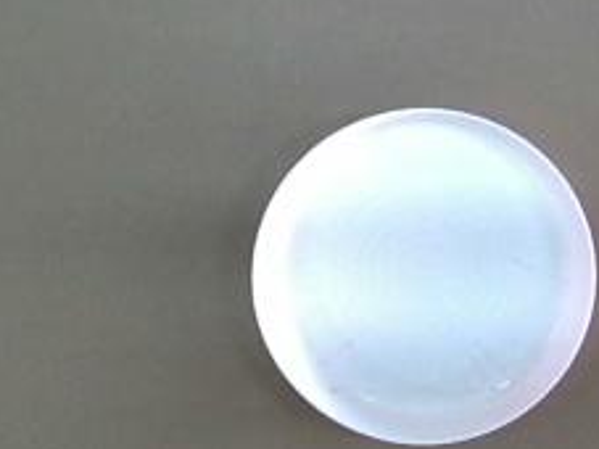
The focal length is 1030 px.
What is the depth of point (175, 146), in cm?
55.2
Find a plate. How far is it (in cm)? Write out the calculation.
Position in the image: (423, 270)
Edges: (254, 277), (595, 277)
Size in the image = 595 - 254 = 341 px
Real size ≈ 18.3 cm
Distance from the camera = focal length * real size / size in the image = 1030 * 18.3 / 341 = 55.3 cm
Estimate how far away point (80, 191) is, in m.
0.553
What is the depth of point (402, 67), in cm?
55.1
